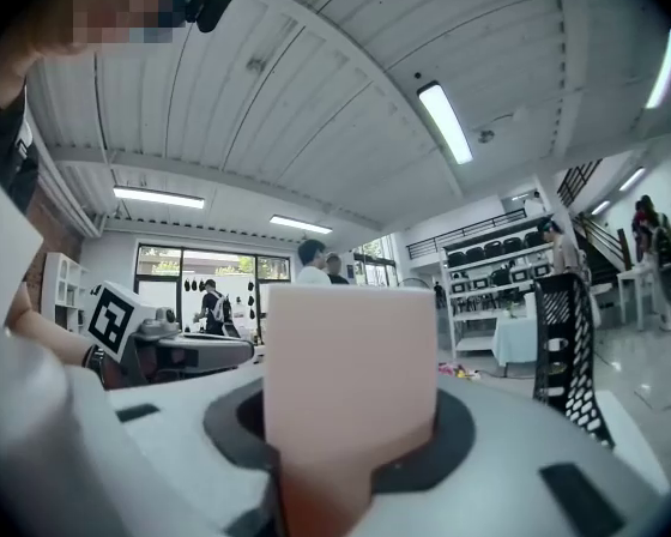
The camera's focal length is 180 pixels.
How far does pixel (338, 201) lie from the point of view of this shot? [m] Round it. About 3.09 metres
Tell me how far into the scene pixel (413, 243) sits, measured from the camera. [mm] About 7188 millimetres
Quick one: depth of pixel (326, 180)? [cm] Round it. About 249 centimetres
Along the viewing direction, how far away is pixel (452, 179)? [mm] About 2281 millimetres
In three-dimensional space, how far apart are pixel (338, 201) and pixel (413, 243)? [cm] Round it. About 523 centimetres
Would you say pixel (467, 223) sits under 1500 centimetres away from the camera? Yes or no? Yes
